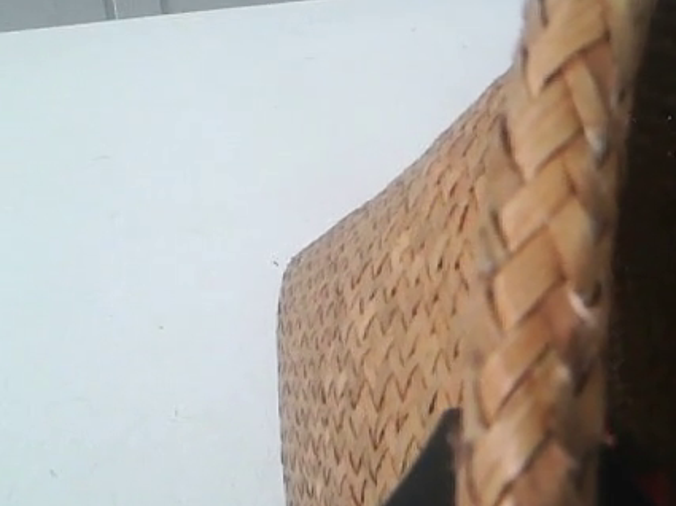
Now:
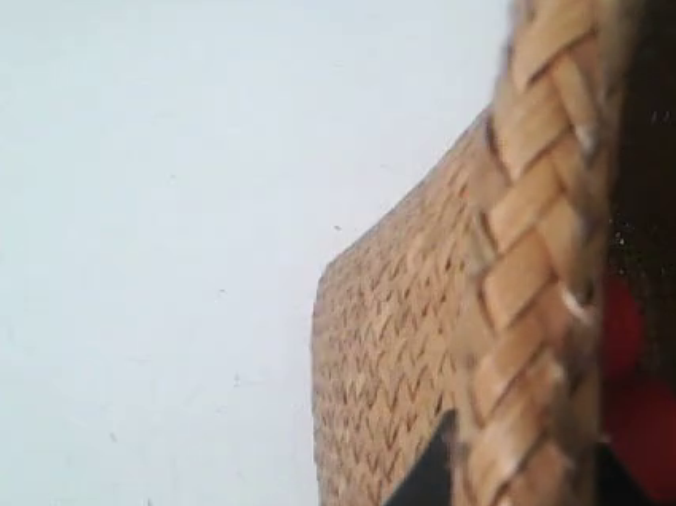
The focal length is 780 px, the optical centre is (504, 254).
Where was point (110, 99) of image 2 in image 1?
[51, 142]
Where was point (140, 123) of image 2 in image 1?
[82, 164]
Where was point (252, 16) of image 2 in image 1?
[195, 58]
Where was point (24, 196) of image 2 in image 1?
out of view
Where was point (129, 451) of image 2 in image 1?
[68, 486]
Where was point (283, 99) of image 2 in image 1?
[226, 137]
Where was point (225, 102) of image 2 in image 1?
[167, 142]
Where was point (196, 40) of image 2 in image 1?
[139, 82]
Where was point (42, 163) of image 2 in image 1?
out of view
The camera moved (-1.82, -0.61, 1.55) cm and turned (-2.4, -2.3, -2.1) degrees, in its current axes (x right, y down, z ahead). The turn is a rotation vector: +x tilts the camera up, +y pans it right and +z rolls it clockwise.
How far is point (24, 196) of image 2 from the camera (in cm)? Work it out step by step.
Same point in image 1: out of view, so can't triangulate
Depth ~ 45.8 cm
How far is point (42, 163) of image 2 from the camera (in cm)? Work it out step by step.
Same point in image 1: out of view, so can't triangulate
Depth ~ 48.0 cm
